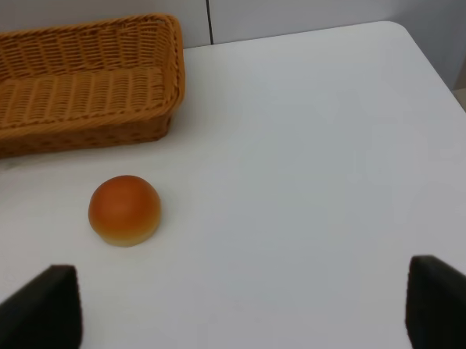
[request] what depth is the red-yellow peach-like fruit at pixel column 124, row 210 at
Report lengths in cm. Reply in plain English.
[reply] The camera is 42.2 centimetres from the red-yellow peach-like fruit at pixel column 124, row 210.
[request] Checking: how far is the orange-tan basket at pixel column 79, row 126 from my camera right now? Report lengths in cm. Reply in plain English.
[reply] 47.7 centimetres from the camera.
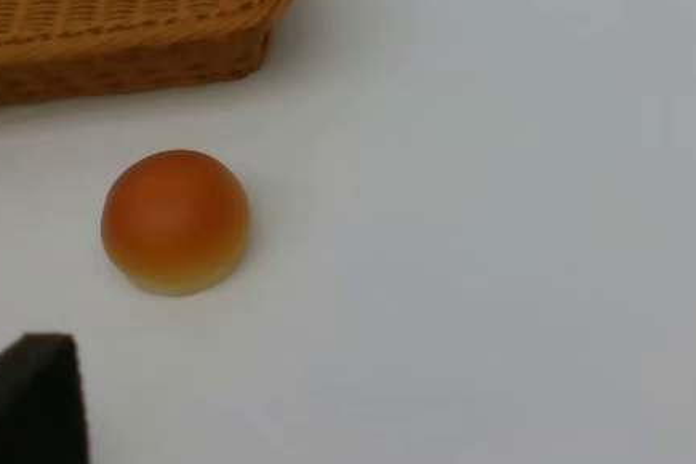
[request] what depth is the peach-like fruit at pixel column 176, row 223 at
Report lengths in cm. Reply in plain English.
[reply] The camera is 42.2 centimetres from the peach-like fruit at pixel column 176, row 223.
